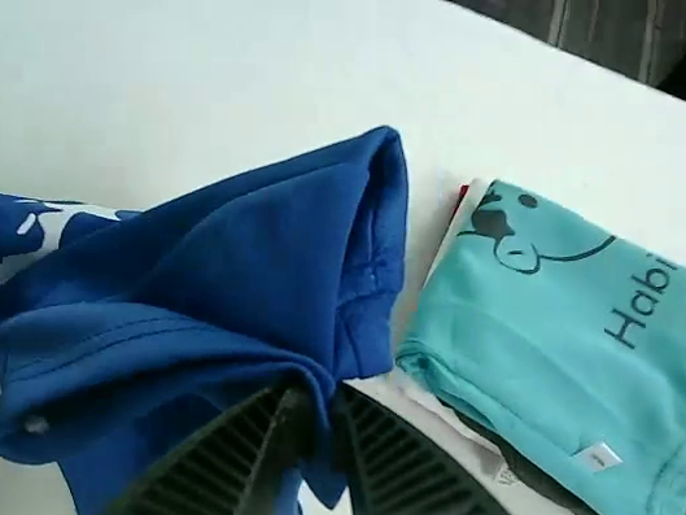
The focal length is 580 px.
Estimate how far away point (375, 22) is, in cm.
40.3
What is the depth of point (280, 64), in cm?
38.1
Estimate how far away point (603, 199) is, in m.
0.400
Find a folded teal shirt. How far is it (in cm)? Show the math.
Position in the image: (568, 352)
Endpoints: (525, 483), (641, 246)
Apparent size = √((641 - 525)² + (483 - 246)²) = 264 px
True size ≈ 14.1 cm
Distance = focal length · true size / apparent size = 580 · 14.1 / 264 = 31.0 cm
